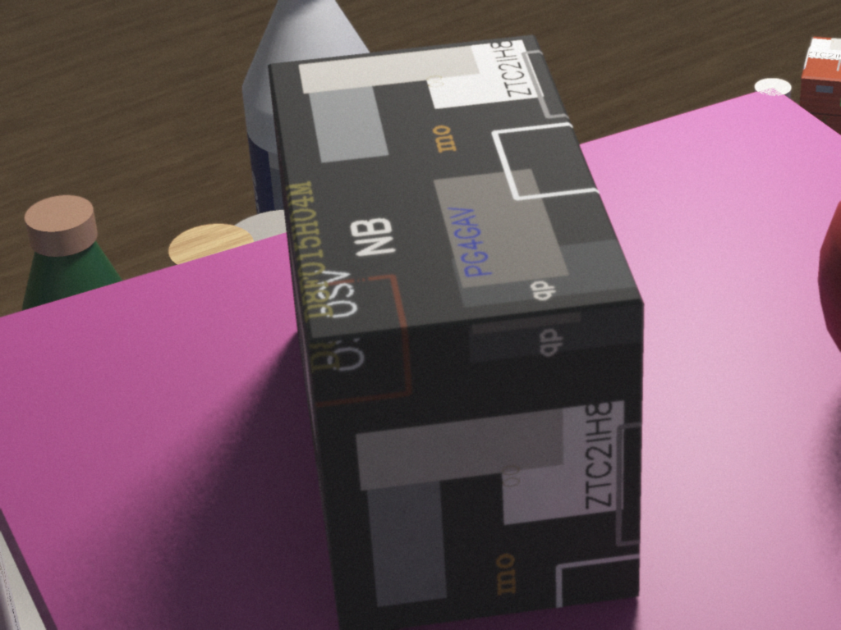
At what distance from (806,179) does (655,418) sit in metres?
0.117

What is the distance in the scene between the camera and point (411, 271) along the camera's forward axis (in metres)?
0.371

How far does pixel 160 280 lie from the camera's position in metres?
0.512

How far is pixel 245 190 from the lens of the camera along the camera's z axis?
8.254 ft

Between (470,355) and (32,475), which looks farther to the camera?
(32,475)

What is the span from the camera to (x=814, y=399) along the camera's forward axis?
456mm

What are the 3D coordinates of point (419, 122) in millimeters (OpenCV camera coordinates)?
(0, -42, 419)

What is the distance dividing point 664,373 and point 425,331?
125 millimetres

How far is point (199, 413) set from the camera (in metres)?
0.464

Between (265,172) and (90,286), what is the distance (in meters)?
0.123

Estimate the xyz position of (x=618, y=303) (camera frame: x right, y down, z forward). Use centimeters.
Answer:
(3.7, -0.2, 36.0)

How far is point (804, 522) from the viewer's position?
16.56 inches

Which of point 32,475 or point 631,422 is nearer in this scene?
point 631,422

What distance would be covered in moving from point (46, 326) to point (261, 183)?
44.7 cm

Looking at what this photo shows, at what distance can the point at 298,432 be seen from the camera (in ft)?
1.495

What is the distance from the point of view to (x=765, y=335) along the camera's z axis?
18.80 inches

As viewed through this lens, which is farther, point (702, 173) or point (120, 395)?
point (702, 173)
